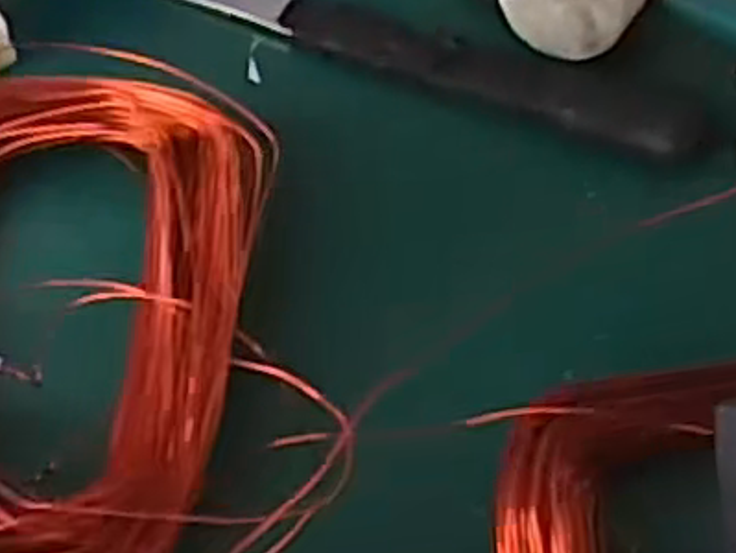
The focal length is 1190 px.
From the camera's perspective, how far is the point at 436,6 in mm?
445

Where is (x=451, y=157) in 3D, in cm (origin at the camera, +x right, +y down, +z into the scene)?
(2.9, -4.2, 41.8)

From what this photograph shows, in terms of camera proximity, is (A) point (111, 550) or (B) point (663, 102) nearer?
(A) point (111, 550)

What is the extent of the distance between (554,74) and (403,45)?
57 mm

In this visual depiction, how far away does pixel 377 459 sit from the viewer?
348 millimetres

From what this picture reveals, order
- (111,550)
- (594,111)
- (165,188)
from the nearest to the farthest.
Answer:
(111,550) < (165,188) < (594,111)

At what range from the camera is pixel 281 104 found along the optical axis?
1.408 ft

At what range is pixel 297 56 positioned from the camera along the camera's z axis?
1.446 feet

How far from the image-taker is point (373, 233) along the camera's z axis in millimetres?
414

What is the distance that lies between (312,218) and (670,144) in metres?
0.125

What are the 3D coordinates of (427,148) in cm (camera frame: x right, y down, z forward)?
(2.1, -4.5, 42.0)

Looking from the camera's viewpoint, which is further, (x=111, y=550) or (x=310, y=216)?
(x=310, y=216)

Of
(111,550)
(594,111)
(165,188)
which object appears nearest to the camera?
(111,550)

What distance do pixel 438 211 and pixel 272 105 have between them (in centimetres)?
7.2

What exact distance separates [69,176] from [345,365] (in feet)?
0.384

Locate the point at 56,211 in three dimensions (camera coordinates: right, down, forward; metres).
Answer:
(-0.107, -0.022, 0.407)

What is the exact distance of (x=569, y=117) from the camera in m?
0.415

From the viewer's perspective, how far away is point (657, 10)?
1.350 feet

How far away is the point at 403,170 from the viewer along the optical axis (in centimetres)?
41.9

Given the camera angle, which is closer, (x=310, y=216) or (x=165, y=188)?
(x=165, y=188)

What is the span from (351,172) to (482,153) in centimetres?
4.6

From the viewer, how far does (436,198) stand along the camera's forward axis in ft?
1.367

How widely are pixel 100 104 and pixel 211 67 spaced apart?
72mm
